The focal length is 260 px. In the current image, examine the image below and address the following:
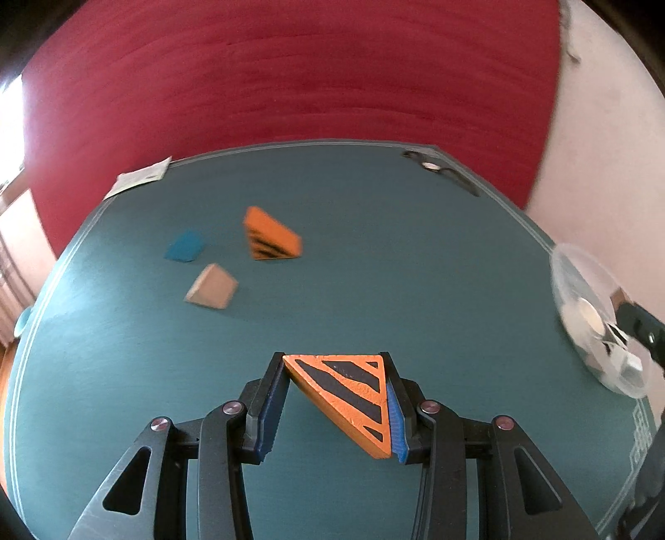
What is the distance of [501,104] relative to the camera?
462 millimetres

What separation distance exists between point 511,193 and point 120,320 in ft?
3.430

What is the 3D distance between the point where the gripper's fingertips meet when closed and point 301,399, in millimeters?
38

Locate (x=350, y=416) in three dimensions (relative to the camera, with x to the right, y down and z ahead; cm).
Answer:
(0.6, 4.4, 8.4)

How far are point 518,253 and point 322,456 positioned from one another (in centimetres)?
31.1

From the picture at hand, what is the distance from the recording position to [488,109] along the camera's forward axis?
1.565ft

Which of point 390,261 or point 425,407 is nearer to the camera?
point 425,407

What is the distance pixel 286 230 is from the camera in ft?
0.768

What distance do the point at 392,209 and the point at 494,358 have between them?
0.208m

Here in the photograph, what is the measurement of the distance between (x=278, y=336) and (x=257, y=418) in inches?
4.16

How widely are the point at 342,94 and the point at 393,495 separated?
63.8 centimetres

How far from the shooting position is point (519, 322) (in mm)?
189

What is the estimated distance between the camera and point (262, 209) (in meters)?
0.288

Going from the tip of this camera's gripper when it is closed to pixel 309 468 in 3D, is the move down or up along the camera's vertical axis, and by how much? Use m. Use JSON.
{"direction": "down", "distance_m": 0.062}

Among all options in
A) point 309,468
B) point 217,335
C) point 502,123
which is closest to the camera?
point 309,468

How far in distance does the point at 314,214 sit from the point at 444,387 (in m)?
0.221

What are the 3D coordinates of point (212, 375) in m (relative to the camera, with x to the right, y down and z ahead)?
(-0.080, 0.055, 0.150)

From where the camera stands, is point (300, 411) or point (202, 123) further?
point (202, 123)

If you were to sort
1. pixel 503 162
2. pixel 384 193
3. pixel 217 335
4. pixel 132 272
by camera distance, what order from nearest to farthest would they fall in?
pixel 217 335, pixel 132 272, pixel 384 193, pixel 503 162

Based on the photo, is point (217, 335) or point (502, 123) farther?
point (502, 123)

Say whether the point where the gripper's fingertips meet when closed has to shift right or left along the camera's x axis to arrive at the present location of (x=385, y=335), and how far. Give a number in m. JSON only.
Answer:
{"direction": "right", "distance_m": 0.037}

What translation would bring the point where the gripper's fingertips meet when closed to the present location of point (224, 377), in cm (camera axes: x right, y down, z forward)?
(-7.1, 2.1, 1.9)

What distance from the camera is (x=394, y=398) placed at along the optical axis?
83 mm

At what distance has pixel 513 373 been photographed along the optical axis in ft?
0.512

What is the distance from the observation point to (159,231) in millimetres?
258

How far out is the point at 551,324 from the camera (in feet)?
0.617

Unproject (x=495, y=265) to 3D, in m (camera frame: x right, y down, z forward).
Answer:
(0.177, -0.030, 0.241)
